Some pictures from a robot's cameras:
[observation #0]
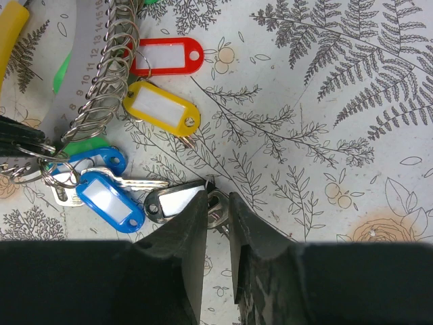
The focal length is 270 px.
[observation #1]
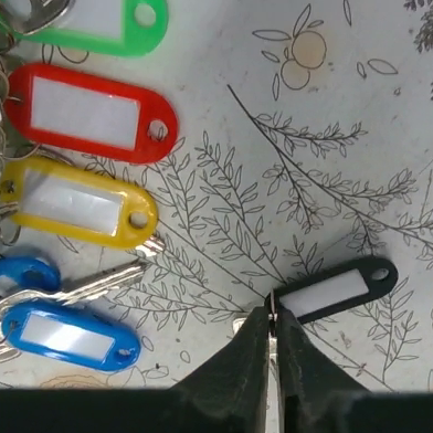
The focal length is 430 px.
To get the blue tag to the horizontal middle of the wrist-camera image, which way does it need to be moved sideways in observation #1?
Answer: Right
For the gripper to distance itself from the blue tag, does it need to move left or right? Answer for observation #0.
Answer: Right
